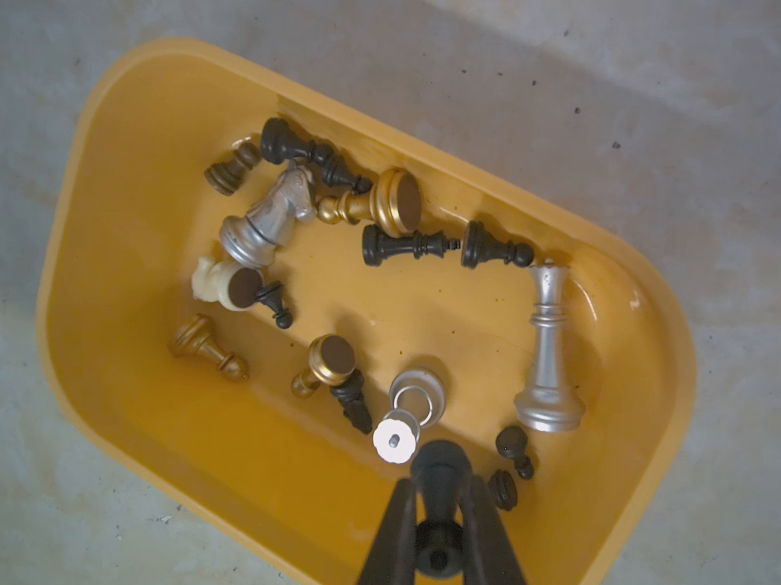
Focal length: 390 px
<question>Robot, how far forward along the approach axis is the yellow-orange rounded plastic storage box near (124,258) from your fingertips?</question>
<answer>10.0 cm</answer>
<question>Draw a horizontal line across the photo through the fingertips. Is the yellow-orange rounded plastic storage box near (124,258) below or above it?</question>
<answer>Above</answer>
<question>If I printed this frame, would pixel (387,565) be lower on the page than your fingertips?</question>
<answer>Yes</answer>
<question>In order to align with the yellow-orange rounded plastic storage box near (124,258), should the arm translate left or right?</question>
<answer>Left</answer>
